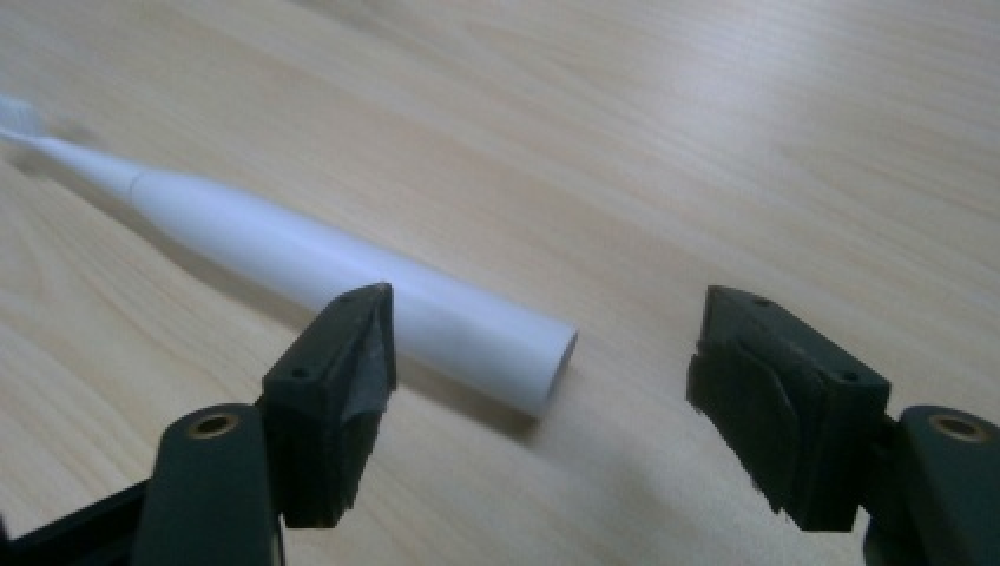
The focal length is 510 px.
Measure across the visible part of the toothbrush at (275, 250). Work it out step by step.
Actual span ≈ 2.5 cm
Edge pixels: (262, 284), (292, 212)
Span in the image = √((292 - 262)² + (284 - 212)²) = 78 px
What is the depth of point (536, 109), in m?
0.21
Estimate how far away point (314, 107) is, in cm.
21.1
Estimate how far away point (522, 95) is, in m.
0.21
